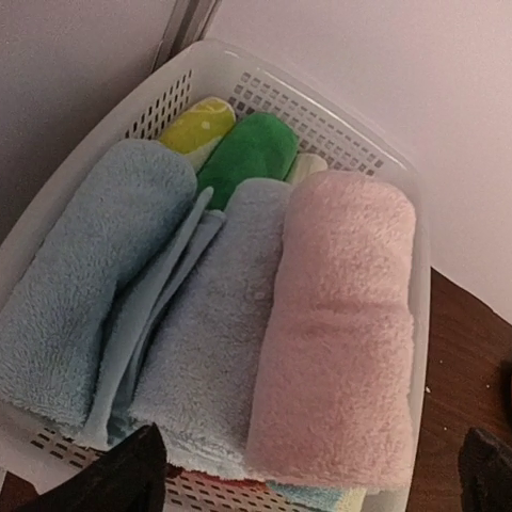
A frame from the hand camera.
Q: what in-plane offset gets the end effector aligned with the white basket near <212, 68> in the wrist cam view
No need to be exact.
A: left by 9 centimeters, up by 13 centimeters
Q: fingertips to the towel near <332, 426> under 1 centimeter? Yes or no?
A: no
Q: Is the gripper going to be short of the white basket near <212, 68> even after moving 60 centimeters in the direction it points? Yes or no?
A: no
